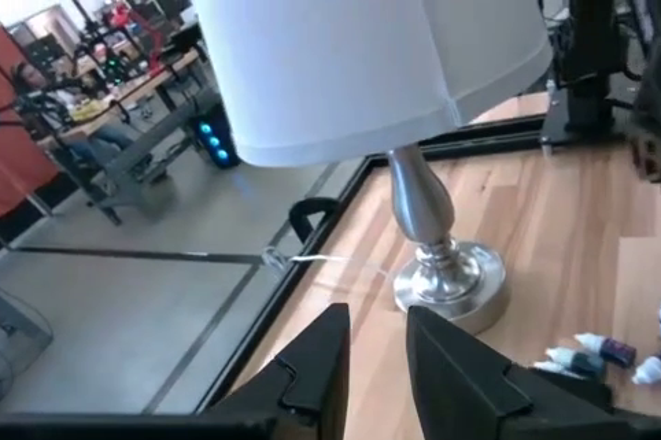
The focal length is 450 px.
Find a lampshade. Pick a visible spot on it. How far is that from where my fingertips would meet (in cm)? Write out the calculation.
Where the fingertips would meet: pixel (386, 328), depth ≈ 11.0 cm
Lampshade: pixel (355, 76), depth ≈ 25.0 cm
Forward = object depth - fingertip depth = 25.0 - 11.0 = 14.0 cm
Right of the fingertips ≈ -0.4 cm
Down from the fingertips ≈ -11.7 cm
Distance = sqrt(forward^2 + right^2 + down^2) = sqrt(14.0^2 + (-0.4)^2 + (-11.7)^2) = 18.2 cm
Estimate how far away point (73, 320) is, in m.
3.119
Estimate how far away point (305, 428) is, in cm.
4.5
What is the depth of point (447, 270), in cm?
48.2
